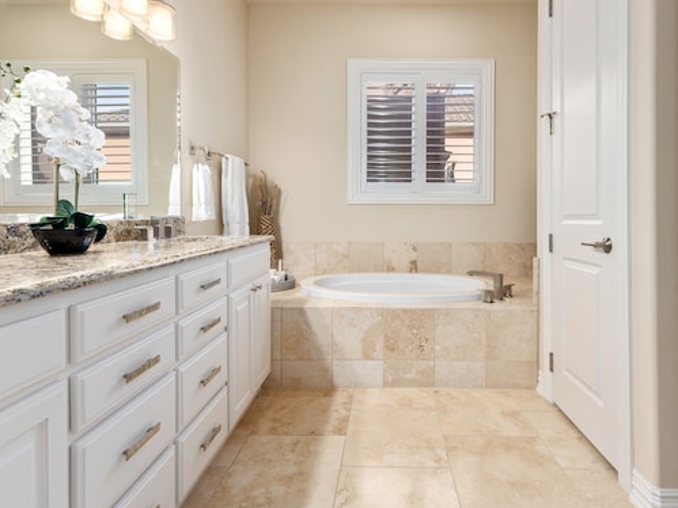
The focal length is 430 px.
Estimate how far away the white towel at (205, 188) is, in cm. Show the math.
Endpoints: (204, 163), (203, 220)
Real size: about 35.2 cm
Apparent size = sqrt((204 - 203)^2 + (220 - 163)^2) = 57 px
Distance from the camera = focal length * real size / apparent size = 430 * 35.2 / 57 = 265.5 cm
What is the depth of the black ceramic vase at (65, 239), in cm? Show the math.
Endpoints: (32, 233), (98, 233)
Real size: about 20.3 cm
Apparent size = 98 - 32 = 66 px
Distance from the camera = focal length * real size / apparent size = 430 * 20.3 / 66 = 132.3 cm
